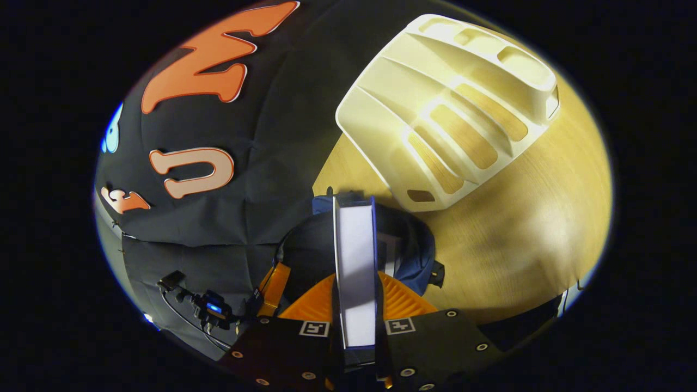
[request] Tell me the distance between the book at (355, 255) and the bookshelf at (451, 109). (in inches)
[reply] ~13.3 inches
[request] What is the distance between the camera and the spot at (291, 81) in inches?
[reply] ~12.3 inches
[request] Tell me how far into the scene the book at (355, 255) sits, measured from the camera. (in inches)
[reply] ~5.1 inches
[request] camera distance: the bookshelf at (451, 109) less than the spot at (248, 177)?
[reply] Yep
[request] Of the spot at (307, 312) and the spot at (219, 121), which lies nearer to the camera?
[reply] The spot at (307, 312)
